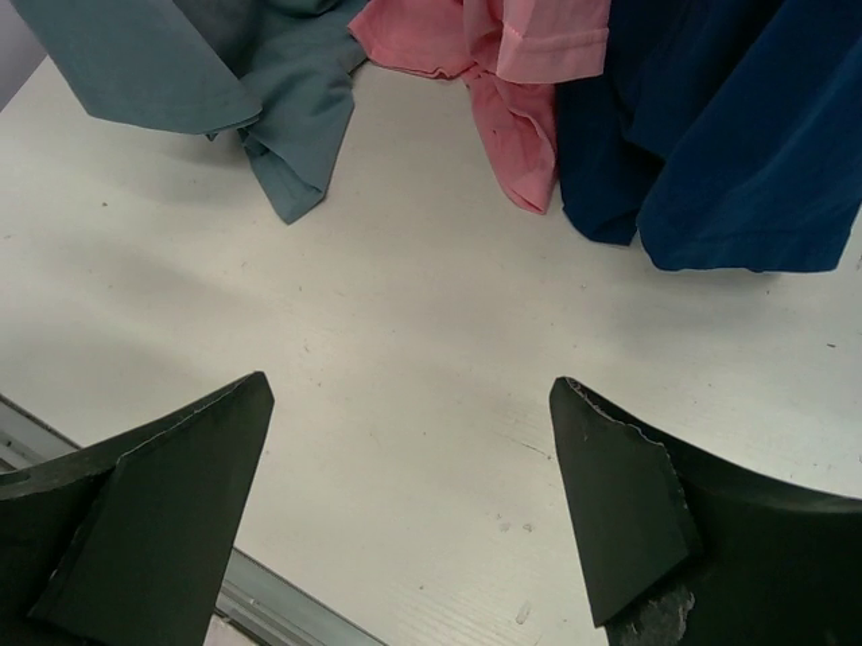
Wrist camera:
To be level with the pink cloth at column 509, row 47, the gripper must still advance 0.211m.
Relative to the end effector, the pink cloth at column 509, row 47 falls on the right.
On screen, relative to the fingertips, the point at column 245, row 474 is lower.
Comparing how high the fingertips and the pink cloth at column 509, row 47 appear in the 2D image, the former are lower.
